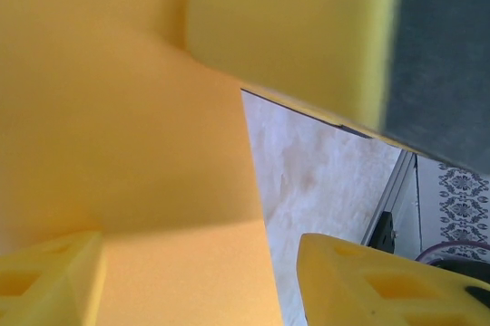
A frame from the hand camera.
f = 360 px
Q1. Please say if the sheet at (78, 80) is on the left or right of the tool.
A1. Left, judging by the image.

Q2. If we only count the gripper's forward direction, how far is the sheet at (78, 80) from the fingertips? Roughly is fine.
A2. Approximately 2 centimetres.

